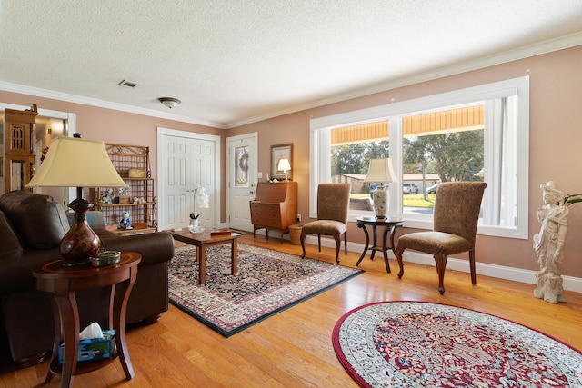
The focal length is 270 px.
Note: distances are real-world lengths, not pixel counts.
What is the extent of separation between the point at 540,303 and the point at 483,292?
397 mm

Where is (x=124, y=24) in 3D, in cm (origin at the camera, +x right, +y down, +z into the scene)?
(-147, -149, 241)

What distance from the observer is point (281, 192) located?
4789 mm

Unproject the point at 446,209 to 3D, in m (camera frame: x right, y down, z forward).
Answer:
(1.66, 0.16, 2.93)

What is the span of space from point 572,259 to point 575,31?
2.10 meters

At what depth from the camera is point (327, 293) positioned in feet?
8.29

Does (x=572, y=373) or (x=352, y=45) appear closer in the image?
(x=572, y=373)

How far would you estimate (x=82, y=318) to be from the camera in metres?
1.63

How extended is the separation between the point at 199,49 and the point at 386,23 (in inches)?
72.3

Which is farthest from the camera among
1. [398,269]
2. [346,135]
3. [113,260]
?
[346,135]

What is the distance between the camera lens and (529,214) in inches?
110

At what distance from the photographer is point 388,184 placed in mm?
3889

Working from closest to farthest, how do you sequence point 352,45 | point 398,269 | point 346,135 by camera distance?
point 352,45 < point 398,269 < point 346,135

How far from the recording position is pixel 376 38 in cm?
261

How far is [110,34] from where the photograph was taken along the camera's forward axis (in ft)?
8.34

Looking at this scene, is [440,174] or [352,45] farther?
[440,174]

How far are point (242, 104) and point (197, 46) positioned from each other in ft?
6.51

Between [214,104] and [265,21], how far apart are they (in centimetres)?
265

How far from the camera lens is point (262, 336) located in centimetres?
181

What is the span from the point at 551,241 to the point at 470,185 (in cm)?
77

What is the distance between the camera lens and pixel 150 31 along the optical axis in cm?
251

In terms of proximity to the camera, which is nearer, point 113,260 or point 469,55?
point 113,260

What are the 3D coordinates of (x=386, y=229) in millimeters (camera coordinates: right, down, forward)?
(1157, 428, 3311)
